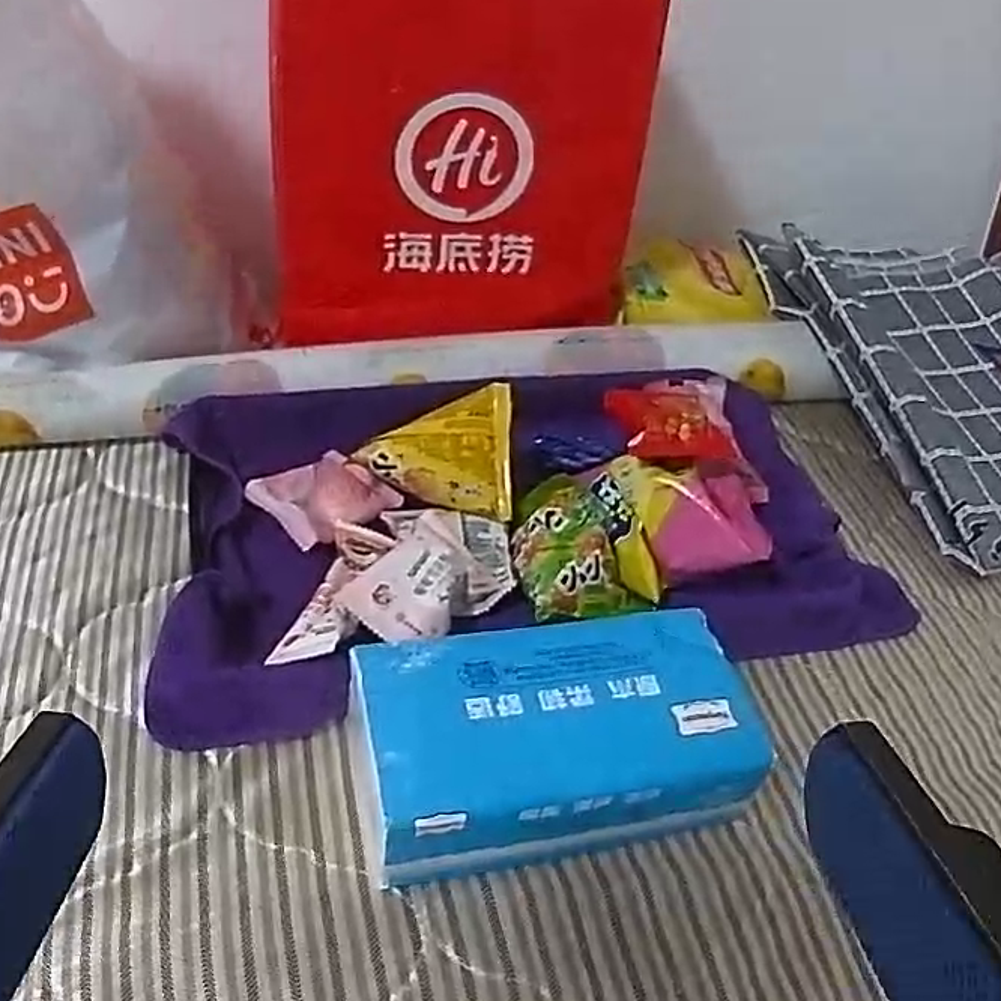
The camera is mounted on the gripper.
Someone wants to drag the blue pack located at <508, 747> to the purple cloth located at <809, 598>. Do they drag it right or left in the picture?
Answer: right
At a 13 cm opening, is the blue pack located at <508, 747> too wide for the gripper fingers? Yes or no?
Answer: no
